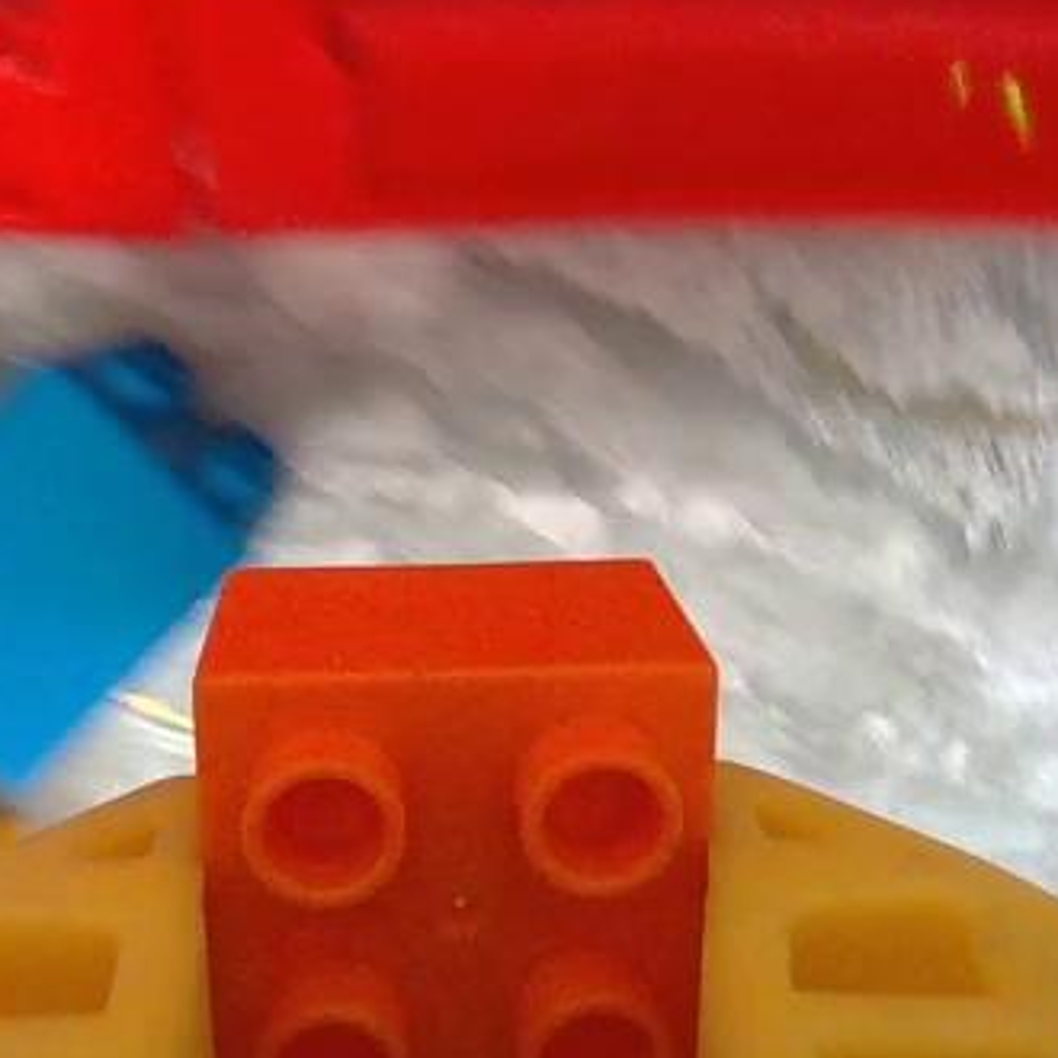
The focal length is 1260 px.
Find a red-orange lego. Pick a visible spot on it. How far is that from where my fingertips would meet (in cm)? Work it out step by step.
Where the fingertips would meet: at (444, 844), depth ≈ 9.3 cm
Red-orange lego: at (460, 755), depth ≈ 7.1 cm
Forward = object depth - fingertip depth = 7.1 - 9.3 = -2.2 cm
Right of the fingertips ≈ 0.1 cm
Down from the fingertips ≈ -1.4 cm
Distance = √(forward² + right² + down²) = √((-2.2)² + 0.1² + (-1.4)²) = 2.6 cm
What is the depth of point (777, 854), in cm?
7.6
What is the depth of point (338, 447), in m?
0.164
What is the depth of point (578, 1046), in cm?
7.3
